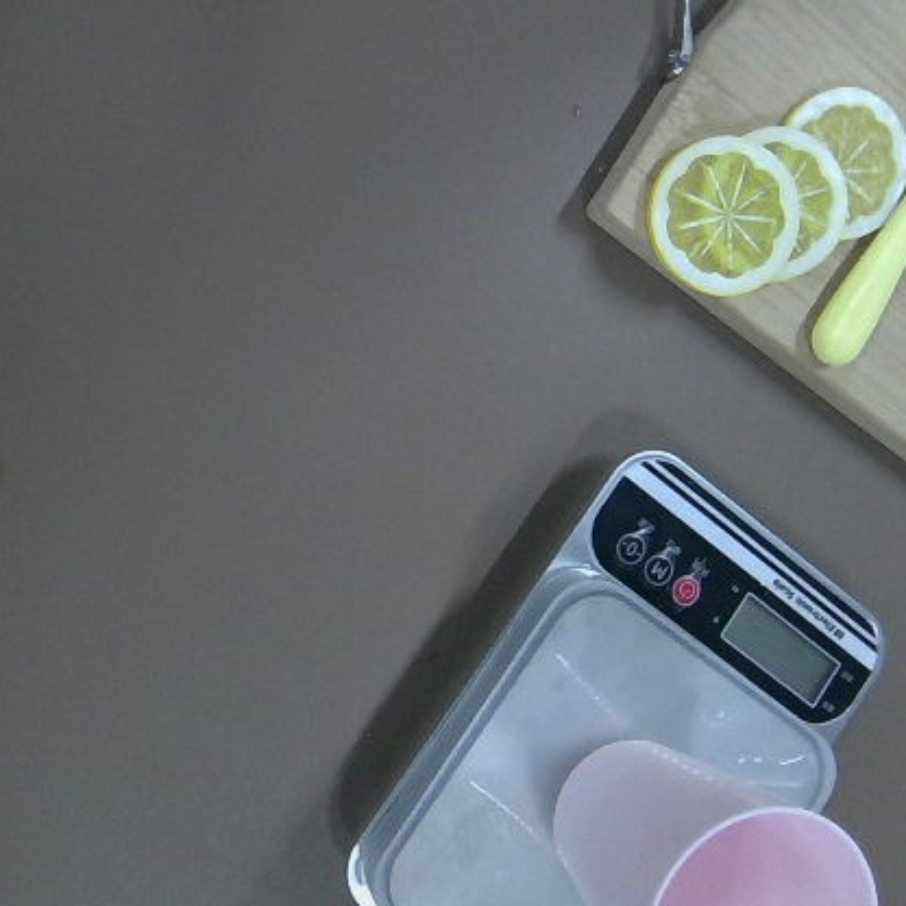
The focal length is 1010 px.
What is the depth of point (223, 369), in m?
0.366
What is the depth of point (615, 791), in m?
0.335
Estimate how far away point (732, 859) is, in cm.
34.2
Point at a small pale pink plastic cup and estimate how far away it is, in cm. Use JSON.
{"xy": [676, 852], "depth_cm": 28.8}
